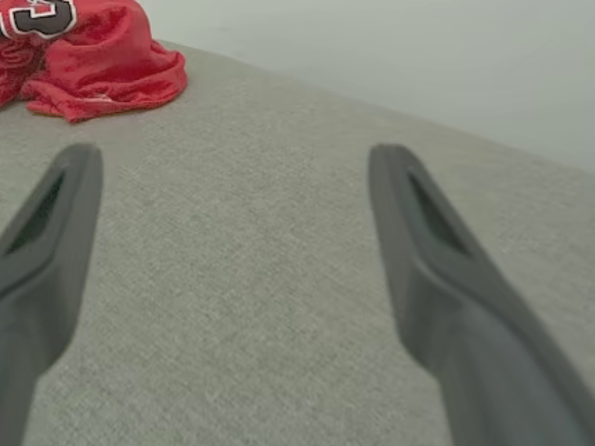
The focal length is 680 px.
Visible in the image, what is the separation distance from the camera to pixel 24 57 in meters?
0.46

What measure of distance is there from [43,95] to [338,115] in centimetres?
21.3

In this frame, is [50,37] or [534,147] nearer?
[50,37]

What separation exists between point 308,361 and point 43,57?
0.32 metres

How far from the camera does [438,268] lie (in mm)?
83

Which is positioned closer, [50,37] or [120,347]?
[120,347]

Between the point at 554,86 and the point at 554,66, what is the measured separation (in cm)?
1.8

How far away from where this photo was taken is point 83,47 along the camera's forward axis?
44.3 centimetres

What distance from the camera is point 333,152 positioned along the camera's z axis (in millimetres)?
429

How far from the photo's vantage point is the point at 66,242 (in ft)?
0.29

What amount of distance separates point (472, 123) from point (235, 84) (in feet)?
0.87

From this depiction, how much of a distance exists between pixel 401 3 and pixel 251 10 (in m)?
0.21

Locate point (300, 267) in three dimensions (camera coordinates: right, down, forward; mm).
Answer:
(1, 20, 329)

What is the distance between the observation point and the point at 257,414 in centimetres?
26.1

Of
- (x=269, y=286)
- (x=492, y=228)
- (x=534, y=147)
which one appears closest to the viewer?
(x=269, y=286)

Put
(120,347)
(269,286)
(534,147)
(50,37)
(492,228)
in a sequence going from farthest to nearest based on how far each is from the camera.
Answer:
(534,147), (50,37), (492,228), (269,286), (120,347)

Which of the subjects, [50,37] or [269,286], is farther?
[50,37]

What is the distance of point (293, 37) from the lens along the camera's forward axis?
0.77m

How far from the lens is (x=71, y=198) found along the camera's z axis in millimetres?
93

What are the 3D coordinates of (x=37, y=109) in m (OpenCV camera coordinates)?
(-0.183, -0.079, 0.454)

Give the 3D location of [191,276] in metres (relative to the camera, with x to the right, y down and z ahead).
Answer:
(-0.051, 0.025, 0.321)

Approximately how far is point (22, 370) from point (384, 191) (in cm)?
5.3

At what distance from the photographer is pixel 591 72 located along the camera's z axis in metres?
0.58
